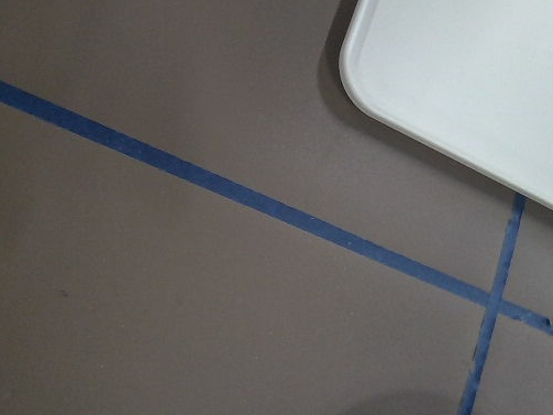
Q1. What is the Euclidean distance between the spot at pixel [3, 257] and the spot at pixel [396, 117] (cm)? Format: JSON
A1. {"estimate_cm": 23.7}

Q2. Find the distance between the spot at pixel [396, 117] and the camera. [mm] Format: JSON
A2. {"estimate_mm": 323}

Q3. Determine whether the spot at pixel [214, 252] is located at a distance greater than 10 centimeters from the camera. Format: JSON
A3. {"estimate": true}

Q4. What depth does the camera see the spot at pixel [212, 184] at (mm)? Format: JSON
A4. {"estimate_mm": 285}

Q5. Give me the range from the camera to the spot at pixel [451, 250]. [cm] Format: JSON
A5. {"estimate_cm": 33.6}

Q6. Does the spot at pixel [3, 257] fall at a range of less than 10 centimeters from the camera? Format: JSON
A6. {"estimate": false}

